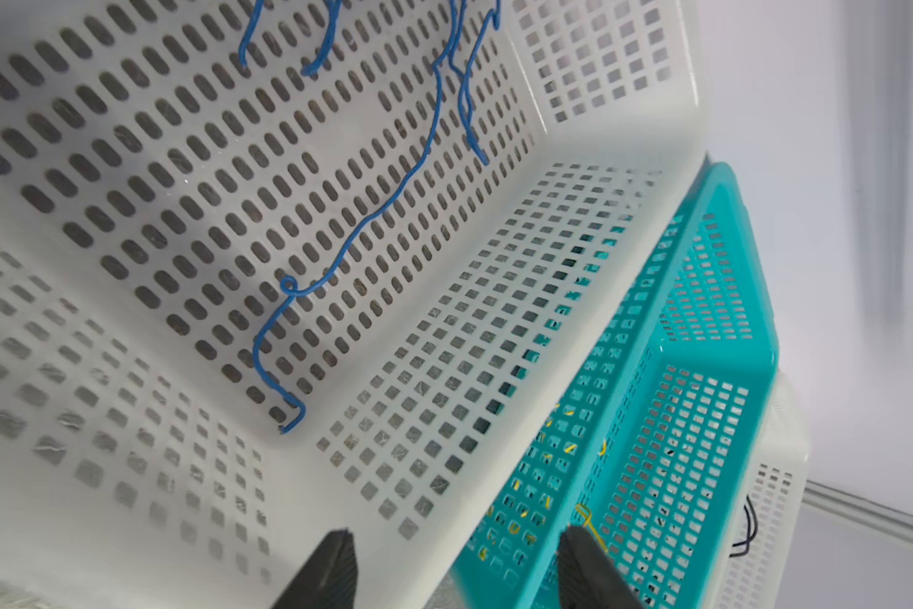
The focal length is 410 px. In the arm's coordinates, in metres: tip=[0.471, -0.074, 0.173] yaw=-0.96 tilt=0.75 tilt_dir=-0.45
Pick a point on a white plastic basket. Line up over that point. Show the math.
White plastic basket: at (97, 183)
Spot straight below the gripper: (257, 397)
Gap right in the image ≈ -0.054 m
Gap up in the image ≈ 0.092 m
Image right, in the arm's axes = (cos(yaw), sin(yaw)) = (cos(-0.96), sin(-0.96)) = (0.574, -0.819)
Image up, in the arm's axes = (-sin(yaw), cos(yaw)) = (0.819, 0.574)
Move = gap right · image right + gap up · image up = -0.054 · (0.574, -0.819) + 0.092 · (0.819, 0.574) = (0.044, 0.097) m
New position = tip + move = (0.471, -0.074) + (0.044, 0.097) = (0.515, 0.023) m
Length of the move = √(0.044² + 0.097²) = 0.107 m
Lined up before moving (within 0.02 m)? 0.107 ≥ 0.02, so no
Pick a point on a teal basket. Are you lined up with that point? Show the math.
Teal basket: at (632, 467)
Spot straight below the gripper: (257, 397)
Gap right in the image ≈ 0.356 m
Gap up in the image ≈ -0.135 m
Image right, in the arm's axes = (cos(yaw), sin(yaw)) = (cos(-0.96), sin(-0.96)) = (0.574, -0.819)
Image up, in the arm's axes = (-sin(yaw), cos(yaw)) = (0.819, 0.574)
Move = gap right · image right + gap up · image up = 0.356 · (0.574, -0.819) + (-0.135) · (0.819, 0.574) = (0.094, -0.369) m
New position = tip + move = (0.471, -0.074) + (0.094, -0.369) = (0.565, -0.443) m
Length of the move = √(0.094² + (-0.369)²) = 0.381 m
Lined up (within 0.02 m)? 0.381 ≥ 0.02, so no
